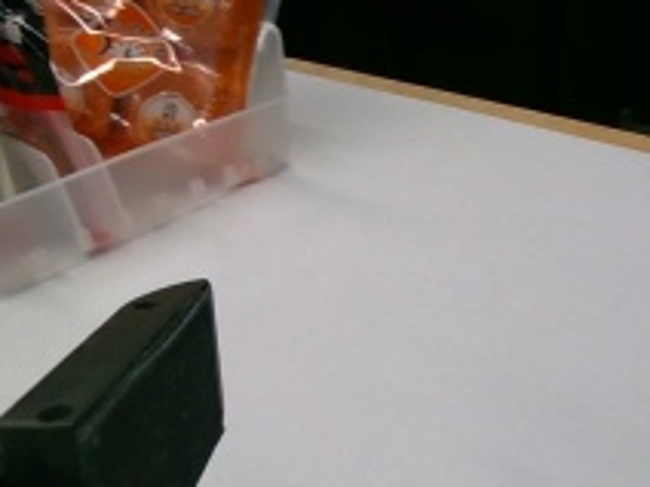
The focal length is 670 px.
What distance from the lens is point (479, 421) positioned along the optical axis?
24.9cm

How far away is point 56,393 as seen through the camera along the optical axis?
7.1 centimetres

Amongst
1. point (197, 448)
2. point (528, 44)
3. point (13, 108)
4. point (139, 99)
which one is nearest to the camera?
point (197, 448)

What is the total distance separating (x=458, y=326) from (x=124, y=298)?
0.174 m

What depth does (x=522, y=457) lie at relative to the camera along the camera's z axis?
0.230m

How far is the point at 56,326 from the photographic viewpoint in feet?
1.136

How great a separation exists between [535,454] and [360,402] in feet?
0.238

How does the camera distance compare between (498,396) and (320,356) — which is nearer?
(498,396)

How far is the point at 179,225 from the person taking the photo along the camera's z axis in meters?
0.422

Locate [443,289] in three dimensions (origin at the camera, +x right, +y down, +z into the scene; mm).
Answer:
(60, 23, 329)

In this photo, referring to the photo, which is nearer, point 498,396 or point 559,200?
point 498,396

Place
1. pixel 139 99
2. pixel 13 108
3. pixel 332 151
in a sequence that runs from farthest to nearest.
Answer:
1. pixel 332 151
2. pixel 139 99
3. pixel 13 108

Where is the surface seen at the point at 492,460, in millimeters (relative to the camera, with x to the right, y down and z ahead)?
(60, 79, 232)

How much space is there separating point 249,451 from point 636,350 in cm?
16.5

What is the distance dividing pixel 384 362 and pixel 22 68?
236mm

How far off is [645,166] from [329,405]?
11.02 inches

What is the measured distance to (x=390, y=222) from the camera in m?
0.393

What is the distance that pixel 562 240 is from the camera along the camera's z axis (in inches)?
13.91

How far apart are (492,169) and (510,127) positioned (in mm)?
77

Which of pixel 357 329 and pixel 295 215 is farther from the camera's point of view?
pixel 295 215

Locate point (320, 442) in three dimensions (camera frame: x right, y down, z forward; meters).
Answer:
(-0.001, 0.076, 0.253)

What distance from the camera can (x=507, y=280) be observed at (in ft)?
1.076

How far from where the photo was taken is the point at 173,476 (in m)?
0.083
